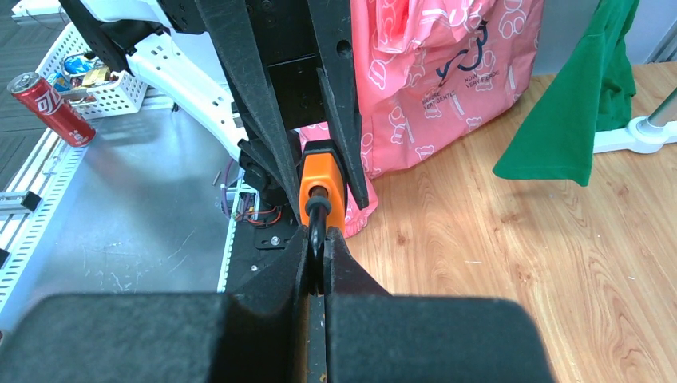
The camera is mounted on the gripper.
estimated depth of the spot at pixel (496, 74): 575 mm
the red can at (43, 108)–the spot at pixel (475, 262) distance: 792 mm
the red can at (43, 108) depth value: 626 mm
distance the spot at pixel (300, 69) to the spot at pixel (492, 115): 504 mm
range delta the spot at pixel (492, 115) minus the spot at pixel (358, 163): 421 mm
distance camera to the spot at pixel (129, 144): 696 mm
